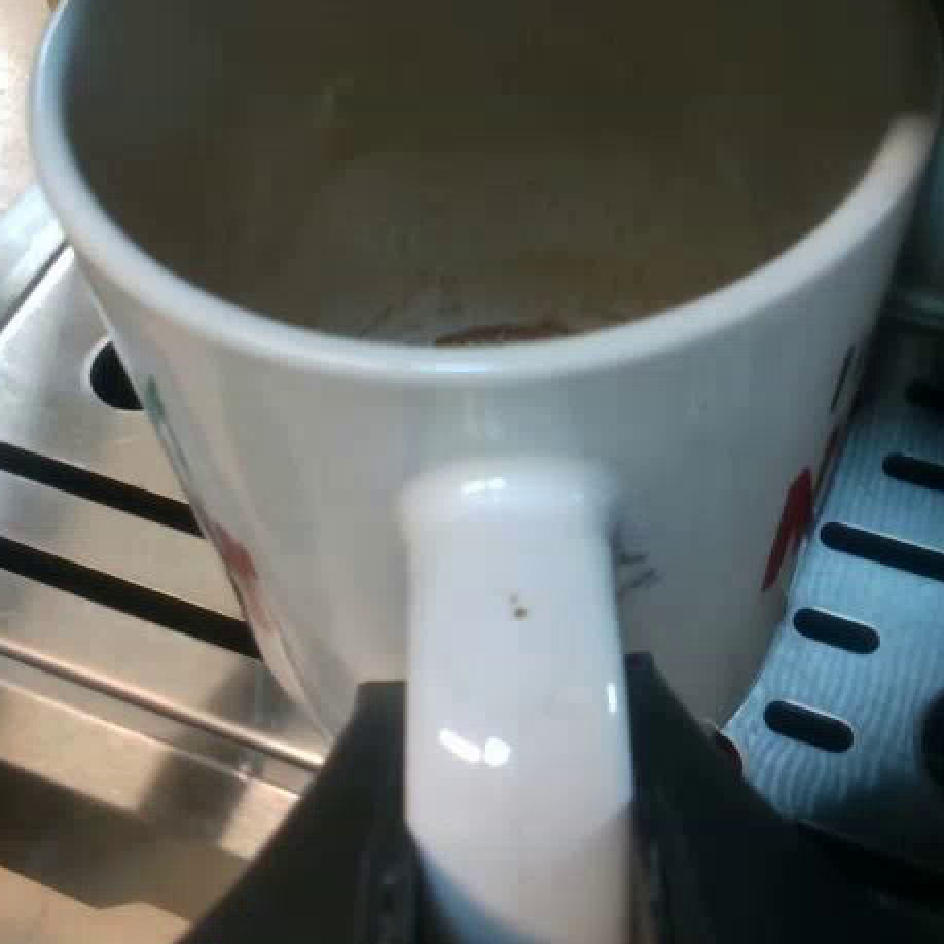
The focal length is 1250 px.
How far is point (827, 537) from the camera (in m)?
0.199
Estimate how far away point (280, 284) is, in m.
0.163
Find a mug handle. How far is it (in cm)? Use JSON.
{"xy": [519, 749], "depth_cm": 8.7}
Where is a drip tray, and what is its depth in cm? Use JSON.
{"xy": [35, 626], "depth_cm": 19.2}
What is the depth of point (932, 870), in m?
0.166
